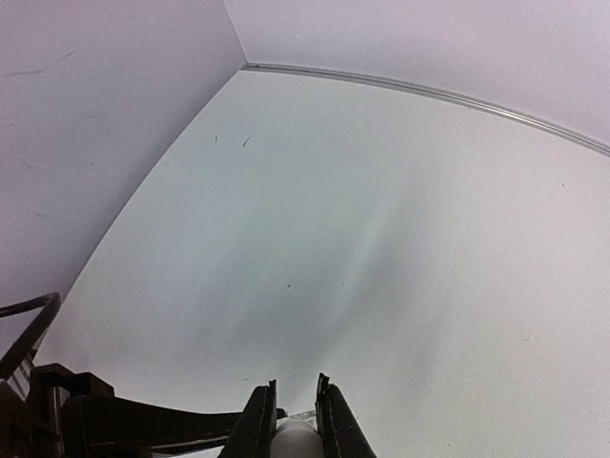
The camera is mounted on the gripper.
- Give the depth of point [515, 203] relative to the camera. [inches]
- around 14.2in
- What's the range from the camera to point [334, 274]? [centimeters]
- around 37.4cm
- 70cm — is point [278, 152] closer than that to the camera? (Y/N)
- Y
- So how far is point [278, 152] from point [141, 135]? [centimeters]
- around 26.2cm
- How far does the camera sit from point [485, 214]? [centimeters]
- around 36.4cm
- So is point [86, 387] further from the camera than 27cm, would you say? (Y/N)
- N
